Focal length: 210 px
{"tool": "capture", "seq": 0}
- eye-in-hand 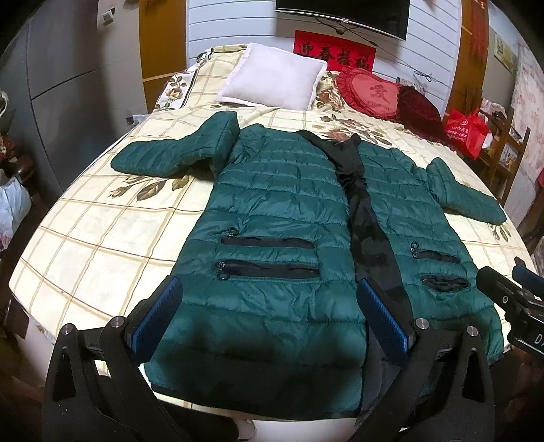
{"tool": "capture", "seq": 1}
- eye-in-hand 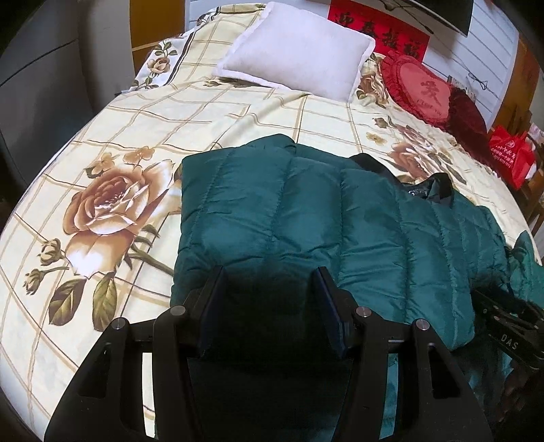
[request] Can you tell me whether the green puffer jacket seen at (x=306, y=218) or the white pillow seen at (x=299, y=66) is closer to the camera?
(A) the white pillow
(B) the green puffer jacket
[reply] B
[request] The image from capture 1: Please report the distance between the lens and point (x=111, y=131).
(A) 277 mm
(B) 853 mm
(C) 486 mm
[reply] A
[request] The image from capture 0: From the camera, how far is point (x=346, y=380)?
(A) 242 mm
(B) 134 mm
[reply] B
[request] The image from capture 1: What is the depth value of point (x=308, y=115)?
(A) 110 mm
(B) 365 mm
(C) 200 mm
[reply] B
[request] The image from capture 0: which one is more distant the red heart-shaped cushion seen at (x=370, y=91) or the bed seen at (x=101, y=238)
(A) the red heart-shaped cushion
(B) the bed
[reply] A
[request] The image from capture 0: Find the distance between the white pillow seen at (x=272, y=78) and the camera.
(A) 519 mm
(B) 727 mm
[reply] B
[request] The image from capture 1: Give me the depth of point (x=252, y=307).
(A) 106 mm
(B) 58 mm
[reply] A
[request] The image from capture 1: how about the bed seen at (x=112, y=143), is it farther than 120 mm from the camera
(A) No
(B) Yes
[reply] B
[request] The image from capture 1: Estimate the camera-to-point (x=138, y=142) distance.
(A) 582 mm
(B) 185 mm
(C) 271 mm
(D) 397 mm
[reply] C
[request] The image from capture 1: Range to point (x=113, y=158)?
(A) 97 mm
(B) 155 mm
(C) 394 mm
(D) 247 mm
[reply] D
